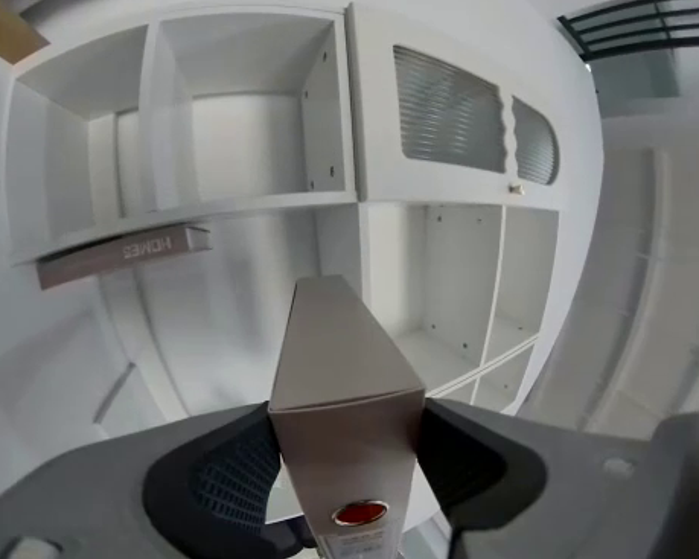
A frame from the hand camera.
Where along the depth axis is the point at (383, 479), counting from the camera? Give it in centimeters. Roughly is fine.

8 centimetres.

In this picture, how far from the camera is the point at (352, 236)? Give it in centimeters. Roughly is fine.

33 centimetres.

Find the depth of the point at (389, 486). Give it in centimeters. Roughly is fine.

8 centimetres.

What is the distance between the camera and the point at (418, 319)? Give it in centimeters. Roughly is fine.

72 centimetres.

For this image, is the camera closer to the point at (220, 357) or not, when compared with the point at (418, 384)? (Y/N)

N.

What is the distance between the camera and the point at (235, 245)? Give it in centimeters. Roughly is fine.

48 centimetres.

